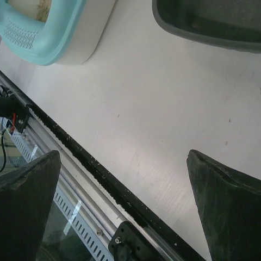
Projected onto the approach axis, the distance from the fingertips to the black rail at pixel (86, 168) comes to 140 mm.
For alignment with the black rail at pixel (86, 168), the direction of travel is left.
